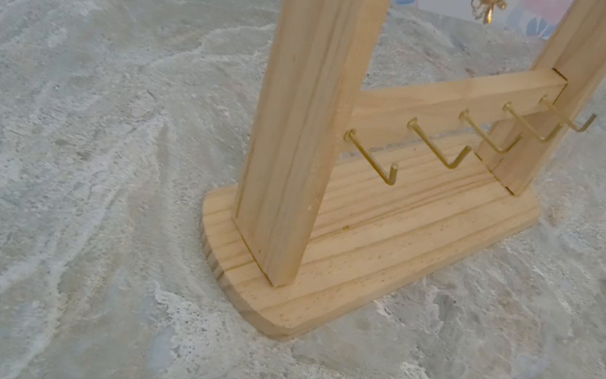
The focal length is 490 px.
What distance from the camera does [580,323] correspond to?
0.973 ft

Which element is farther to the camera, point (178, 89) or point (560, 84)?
point (178, 89)

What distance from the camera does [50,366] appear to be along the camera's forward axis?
205mm

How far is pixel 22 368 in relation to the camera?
7.94 inches

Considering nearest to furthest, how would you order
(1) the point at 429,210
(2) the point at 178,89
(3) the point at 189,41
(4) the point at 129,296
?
(4) the point at 129,296 → (1) the point at 429,210 → (2) the point at 178,89 → (3) the point at 189,41

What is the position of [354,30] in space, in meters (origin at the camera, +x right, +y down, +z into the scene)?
(0.017, -0.047, 0.159)

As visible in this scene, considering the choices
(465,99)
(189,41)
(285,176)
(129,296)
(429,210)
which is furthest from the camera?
(189,41)

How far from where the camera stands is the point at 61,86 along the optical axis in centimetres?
31.1

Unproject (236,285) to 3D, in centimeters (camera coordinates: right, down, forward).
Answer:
(-3.0, 4.4, 23.7)

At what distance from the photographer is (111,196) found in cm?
26.8

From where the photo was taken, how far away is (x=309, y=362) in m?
0.233

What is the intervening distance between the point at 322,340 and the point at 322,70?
0.425 ft

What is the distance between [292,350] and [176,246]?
0.078m

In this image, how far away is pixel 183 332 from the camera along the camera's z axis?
228 mm

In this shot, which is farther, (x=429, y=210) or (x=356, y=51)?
(x=429, y=210)

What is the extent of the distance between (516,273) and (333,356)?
0.496 feet

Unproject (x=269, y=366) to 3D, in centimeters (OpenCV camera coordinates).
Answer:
(-1.4, 7.8, 22.6)

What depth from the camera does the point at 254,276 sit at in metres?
0.242

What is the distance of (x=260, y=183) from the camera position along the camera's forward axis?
0.228 m

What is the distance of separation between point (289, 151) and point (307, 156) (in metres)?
0.011

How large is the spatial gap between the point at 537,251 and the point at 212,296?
231mm

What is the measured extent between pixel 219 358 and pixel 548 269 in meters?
0.234

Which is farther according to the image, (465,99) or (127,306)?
(465,99)
